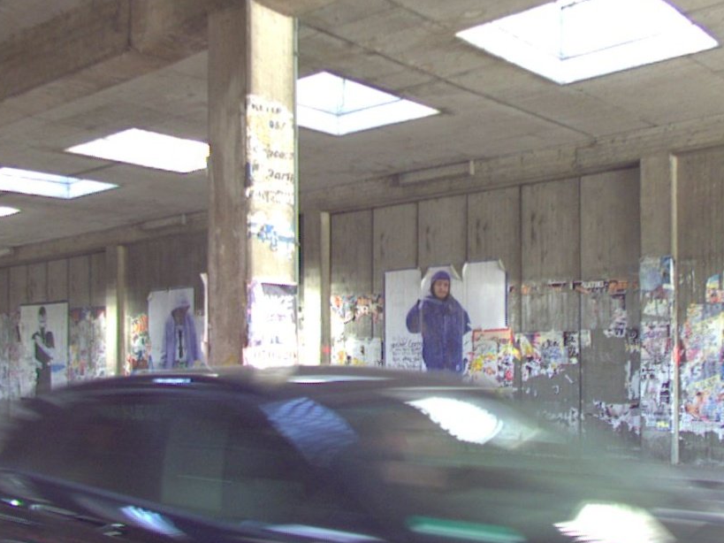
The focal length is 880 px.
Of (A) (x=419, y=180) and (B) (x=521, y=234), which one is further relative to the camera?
(A) (x=419, y=180)

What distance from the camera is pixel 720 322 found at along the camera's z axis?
12.5m

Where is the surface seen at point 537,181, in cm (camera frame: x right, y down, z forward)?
(289, -142, 1467)

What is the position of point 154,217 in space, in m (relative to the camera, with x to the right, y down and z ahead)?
(-4.76, -1.17, 20.59)

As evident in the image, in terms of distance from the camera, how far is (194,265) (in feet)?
67.2

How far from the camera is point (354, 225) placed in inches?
682

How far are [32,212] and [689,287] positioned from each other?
544 inches

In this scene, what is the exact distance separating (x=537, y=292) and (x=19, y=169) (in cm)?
899

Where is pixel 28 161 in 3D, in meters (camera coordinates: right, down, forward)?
(-5.45, -1.73, 14.73)

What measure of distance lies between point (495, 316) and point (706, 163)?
413 centimetres

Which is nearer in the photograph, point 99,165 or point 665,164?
point 665,164

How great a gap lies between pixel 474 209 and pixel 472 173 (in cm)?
63

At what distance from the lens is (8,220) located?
2061cm

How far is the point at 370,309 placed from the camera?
665 inches

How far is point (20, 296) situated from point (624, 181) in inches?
735

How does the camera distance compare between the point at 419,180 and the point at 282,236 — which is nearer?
the point at 282,236

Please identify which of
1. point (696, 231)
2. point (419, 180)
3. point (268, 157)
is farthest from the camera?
point (419, 180)

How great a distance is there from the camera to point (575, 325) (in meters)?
14.1

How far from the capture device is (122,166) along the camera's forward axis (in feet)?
50.1

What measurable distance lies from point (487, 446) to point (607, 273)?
10.7 m

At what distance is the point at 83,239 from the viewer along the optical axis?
23.2m

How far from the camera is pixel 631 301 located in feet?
44.2

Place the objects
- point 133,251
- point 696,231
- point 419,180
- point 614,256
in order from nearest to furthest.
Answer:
point 696,231, point 614,256, point 419,180, point 133,251
